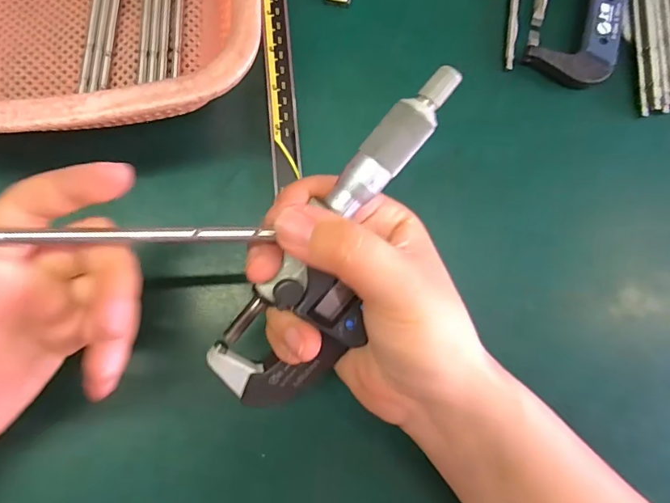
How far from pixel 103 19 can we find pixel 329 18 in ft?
0.464

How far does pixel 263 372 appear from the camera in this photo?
21.3 centimetres

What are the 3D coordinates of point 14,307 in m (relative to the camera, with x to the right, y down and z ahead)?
(-0.123, 0.022, 0.164)

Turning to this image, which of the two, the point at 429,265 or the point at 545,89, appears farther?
the point at 545,89

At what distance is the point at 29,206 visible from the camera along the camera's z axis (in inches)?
6.07

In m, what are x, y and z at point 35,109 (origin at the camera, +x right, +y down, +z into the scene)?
(-0.130, -0.062, 0.183)

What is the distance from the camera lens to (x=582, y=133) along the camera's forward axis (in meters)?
0.308

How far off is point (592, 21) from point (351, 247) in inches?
9.53

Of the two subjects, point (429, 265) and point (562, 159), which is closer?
point (429, 265)

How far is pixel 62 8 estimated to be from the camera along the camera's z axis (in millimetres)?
264

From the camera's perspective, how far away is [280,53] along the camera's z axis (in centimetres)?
27.9

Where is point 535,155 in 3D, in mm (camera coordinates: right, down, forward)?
(115, -58, 304)

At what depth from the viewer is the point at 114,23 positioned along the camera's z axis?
263 mm

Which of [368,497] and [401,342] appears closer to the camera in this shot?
[401,342]

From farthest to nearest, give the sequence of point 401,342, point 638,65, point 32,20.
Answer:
point 638,65 → point 32,20 → point 401,342

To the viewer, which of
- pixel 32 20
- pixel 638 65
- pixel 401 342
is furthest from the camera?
pixel 638 65

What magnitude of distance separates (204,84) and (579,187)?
223 millimetres

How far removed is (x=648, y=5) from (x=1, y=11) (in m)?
0.393

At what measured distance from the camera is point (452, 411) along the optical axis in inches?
7.68

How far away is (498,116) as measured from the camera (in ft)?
0.998

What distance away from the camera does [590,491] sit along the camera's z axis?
21.0cm

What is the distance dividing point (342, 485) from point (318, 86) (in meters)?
0.229

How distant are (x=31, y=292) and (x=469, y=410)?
0.175 metres
